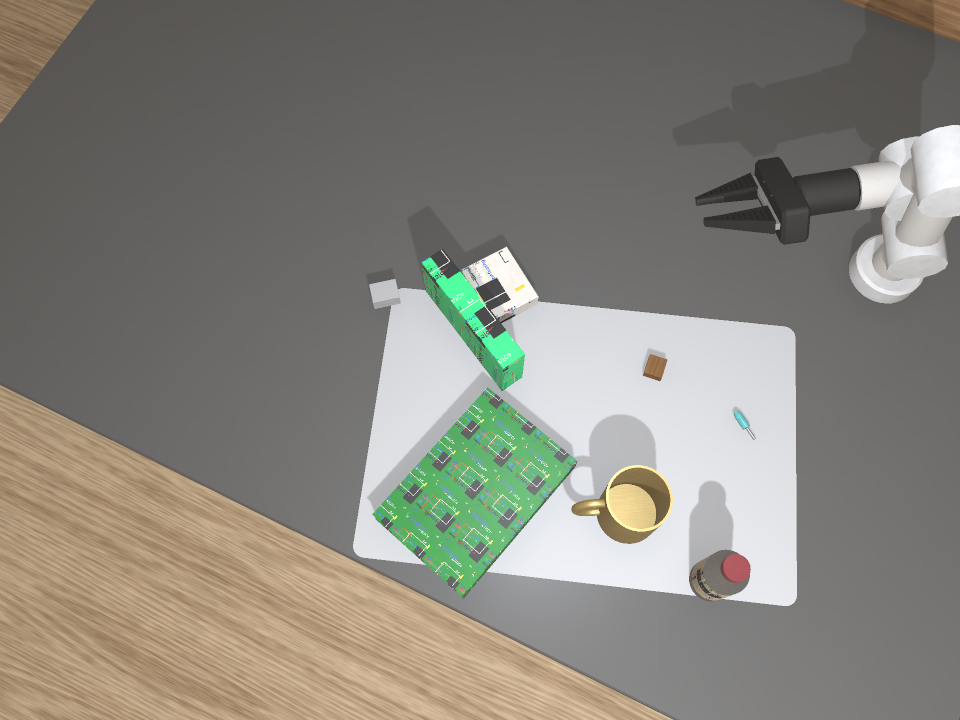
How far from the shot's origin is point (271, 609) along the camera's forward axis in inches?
70.78

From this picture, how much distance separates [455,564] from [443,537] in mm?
36

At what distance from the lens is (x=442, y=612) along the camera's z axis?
179.4cm

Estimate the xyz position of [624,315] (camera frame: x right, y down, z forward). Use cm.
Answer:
(19.8, -6.1, 123.0)

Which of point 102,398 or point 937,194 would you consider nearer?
point 937,194

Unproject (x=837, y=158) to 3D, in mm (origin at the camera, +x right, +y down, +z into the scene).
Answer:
(523, -295, 1312)

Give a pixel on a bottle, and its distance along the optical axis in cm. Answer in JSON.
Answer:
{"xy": [720, 575], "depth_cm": 100.3}

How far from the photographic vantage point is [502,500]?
3.646 feet

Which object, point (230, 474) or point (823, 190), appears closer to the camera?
point (823, 190)

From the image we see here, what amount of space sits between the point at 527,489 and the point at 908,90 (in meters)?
0.85

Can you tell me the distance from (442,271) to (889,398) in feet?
2.01

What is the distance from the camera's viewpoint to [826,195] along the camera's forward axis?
107.7cm

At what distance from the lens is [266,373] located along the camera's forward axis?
47.48 inches

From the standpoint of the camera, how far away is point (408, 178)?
1.31 m

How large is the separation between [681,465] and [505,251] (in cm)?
37.1

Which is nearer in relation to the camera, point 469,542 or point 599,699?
point 469,542

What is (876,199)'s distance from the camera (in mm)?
1078

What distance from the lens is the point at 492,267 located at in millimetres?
1225

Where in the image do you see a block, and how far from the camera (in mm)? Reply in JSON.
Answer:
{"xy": [384, 293], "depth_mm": 1219}
